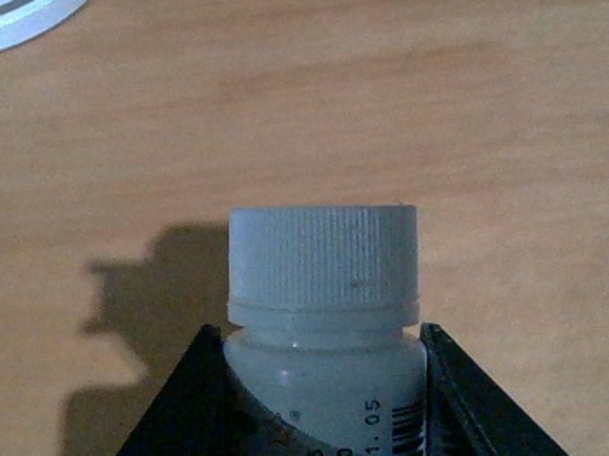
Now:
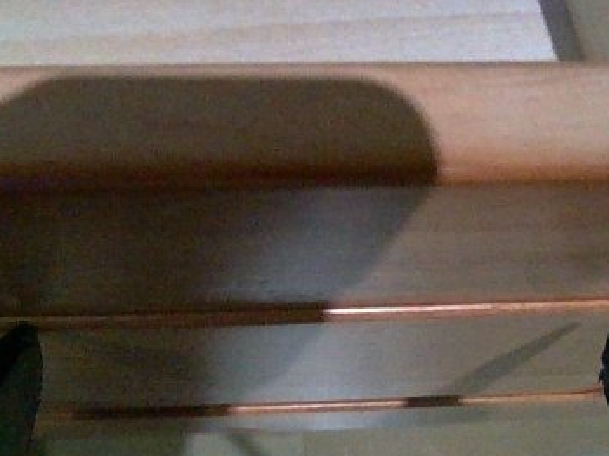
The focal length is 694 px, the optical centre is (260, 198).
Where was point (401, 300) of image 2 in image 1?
out of view
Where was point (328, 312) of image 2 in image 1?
out of view
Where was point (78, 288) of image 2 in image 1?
out of view
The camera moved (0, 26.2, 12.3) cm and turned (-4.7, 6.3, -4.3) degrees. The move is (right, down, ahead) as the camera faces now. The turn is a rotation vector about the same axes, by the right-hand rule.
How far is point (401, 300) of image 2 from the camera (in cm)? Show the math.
Same point in image 1: out of view, so can't triangulate
Depth by eye ≈ 9.9 cm
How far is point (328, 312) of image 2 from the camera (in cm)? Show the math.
Same point in image 1: out of view, so can't triangulate
Depth by eye ≈ 10.2 cm
